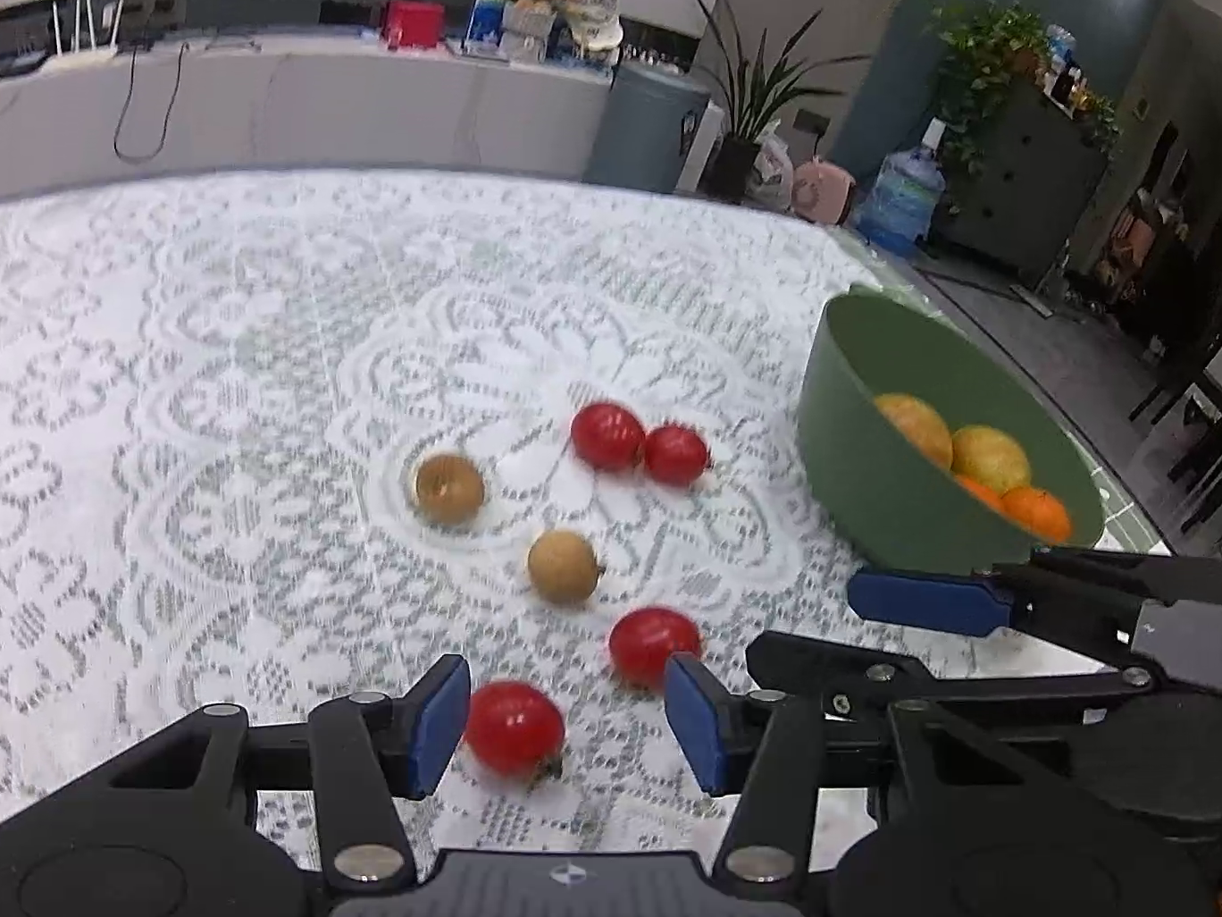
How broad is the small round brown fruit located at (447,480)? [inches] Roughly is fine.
About 1 in.
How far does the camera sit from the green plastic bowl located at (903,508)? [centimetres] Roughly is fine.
About 27 cm.
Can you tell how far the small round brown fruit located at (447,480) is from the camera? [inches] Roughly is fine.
About 10 in.
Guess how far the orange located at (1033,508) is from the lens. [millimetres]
About 284 mm.
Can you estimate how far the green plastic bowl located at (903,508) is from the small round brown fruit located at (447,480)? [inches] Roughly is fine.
About 8 in.
